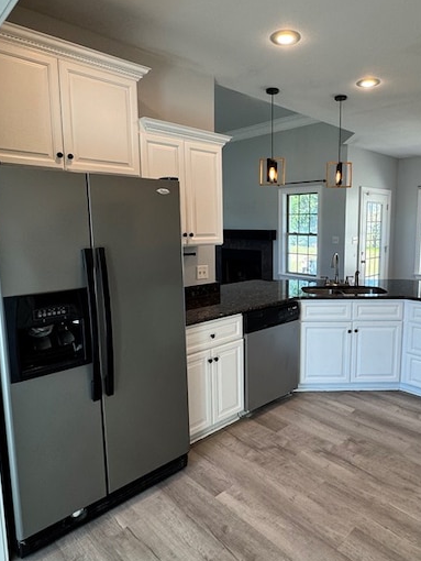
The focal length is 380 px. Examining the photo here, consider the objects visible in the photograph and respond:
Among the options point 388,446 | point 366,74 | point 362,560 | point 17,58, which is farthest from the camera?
point 366,74

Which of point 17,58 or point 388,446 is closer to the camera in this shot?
point 17,58

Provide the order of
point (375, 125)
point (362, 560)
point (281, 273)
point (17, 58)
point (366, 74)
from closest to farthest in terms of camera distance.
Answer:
1. point (362, 560)
2. point (17, 58)
3. point (366, 74)
4. point (375, 125)
5. point (281, 273)

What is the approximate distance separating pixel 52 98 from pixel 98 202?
71 cm

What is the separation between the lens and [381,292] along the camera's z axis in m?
3.33

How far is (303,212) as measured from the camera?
5953 mm

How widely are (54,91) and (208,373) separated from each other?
191 cm

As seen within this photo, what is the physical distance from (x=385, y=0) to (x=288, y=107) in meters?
2.22

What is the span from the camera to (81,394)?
6.54 feet

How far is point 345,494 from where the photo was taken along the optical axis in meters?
2.10

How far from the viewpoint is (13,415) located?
6.02 ft

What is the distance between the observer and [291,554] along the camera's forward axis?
1.77 metres

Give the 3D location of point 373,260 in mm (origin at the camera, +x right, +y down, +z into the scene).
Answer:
(2938, -371, 6450)

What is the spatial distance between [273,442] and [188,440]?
625 mm

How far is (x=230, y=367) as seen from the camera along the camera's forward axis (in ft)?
9.27

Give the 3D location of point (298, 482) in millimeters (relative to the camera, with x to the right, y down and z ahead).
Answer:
(538, 1195, 2245)

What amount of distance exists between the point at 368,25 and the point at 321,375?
2.70 metres

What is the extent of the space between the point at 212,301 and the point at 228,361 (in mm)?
505

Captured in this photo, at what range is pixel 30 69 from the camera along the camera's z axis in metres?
2.08

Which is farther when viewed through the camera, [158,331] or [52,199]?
[158,331]

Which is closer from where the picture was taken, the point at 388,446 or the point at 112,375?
the point at 112,375

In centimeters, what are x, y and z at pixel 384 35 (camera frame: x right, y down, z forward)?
(117, -164, 236)

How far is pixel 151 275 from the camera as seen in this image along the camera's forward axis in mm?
2153
